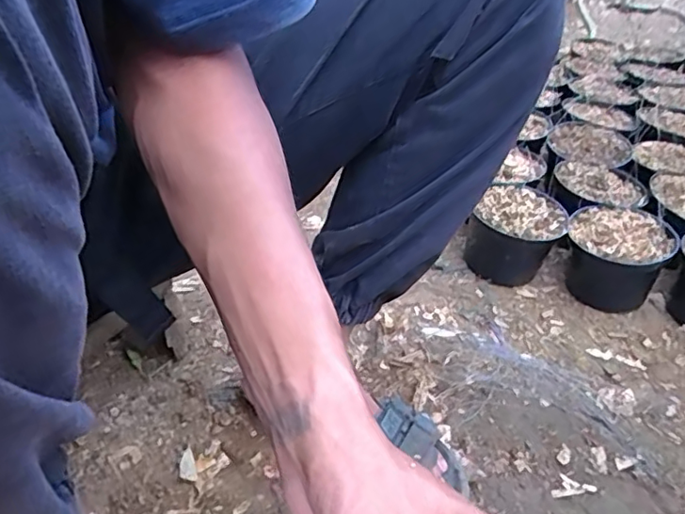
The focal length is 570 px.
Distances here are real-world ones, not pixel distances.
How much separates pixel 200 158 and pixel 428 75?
7.56 inches

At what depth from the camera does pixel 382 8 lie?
413 mm

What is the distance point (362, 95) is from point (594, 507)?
0.48 metres

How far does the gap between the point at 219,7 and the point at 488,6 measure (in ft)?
0.64

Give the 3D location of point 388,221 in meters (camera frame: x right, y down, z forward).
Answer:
(0.040, -0.031, 0.503)

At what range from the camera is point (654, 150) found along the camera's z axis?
3.305ft

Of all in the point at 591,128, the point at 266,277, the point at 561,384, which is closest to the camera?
the point at 266,277

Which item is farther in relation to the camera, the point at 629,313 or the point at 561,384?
the point at 629,313

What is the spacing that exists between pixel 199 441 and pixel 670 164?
0.88 metres

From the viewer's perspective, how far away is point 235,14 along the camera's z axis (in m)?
0.33

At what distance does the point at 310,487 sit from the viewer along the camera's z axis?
258 mm

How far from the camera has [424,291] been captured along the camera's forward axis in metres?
0.82

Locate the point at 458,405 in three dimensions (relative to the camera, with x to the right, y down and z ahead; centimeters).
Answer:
(13.7, 17.5, 66.9)

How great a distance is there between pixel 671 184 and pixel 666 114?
31.2cm

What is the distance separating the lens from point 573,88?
1.21 m

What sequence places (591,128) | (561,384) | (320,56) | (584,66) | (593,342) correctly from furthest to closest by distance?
(584,66) > (591,128) > (593,342) > (561,384) > (320,56)

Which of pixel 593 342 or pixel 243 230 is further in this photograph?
pixel 593 342

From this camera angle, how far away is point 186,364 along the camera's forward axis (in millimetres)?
697

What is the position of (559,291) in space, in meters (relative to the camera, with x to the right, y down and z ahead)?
(0.328, 0.052, 0.849)

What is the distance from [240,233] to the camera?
12.36 inches

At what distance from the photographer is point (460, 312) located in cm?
79.3

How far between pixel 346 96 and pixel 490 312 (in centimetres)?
45.9

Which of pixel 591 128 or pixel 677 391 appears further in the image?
pixel 591 128
